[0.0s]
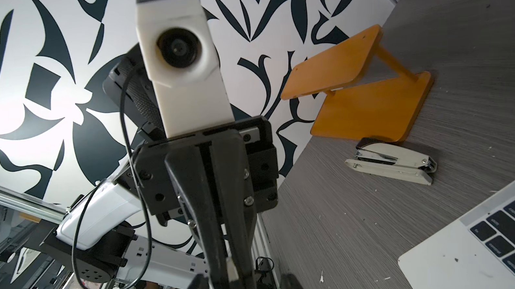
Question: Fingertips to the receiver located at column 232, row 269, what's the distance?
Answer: ~1 cm

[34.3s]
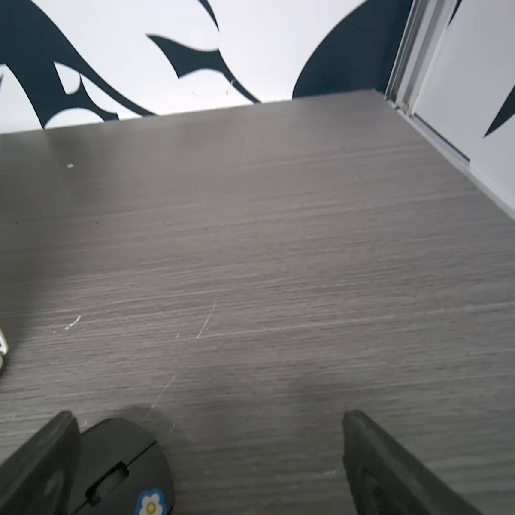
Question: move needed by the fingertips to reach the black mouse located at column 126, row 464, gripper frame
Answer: 4 cm left, 6 cm down, 2 cm forward

